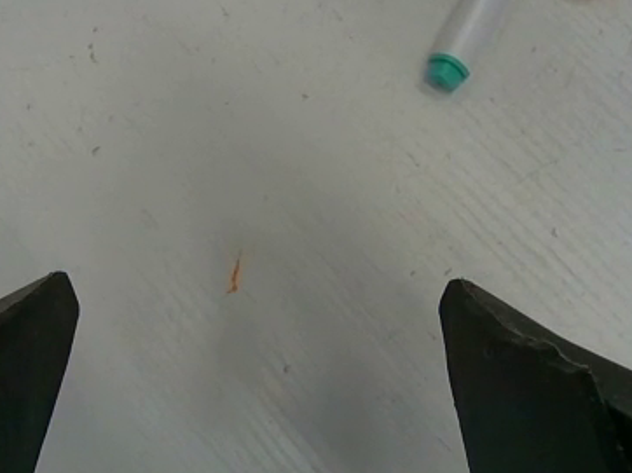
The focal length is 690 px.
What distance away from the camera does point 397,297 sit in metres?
0.213

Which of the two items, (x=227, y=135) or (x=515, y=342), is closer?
(x=515, y=342)

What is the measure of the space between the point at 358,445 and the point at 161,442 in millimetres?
64

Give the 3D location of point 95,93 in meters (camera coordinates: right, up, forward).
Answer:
(-0.075, 0.048, 0.226)

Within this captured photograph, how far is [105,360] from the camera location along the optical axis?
22.3 cm

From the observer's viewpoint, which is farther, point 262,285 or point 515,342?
point 262,285

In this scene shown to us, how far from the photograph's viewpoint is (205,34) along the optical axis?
0.730ft

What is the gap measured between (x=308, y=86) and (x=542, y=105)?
0.072 m

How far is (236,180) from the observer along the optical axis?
0.722 ft

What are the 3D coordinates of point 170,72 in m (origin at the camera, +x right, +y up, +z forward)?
(-0.048, 0.055, 0.224)

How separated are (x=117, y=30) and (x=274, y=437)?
0.144 m

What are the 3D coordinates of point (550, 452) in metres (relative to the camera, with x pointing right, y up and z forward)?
(0.031, -0.029, 0.093)

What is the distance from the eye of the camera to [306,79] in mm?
218

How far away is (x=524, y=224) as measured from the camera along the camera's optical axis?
209 millimetres

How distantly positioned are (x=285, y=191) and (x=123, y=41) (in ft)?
0.249

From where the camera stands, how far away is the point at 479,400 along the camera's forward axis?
12.6cm

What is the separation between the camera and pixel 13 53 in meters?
0.230

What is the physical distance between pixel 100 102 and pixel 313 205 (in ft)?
0.264

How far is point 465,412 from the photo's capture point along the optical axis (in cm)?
13.5

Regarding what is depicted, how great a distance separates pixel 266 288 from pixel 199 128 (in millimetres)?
57

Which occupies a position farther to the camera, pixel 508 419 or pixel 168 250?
pixel 168 250
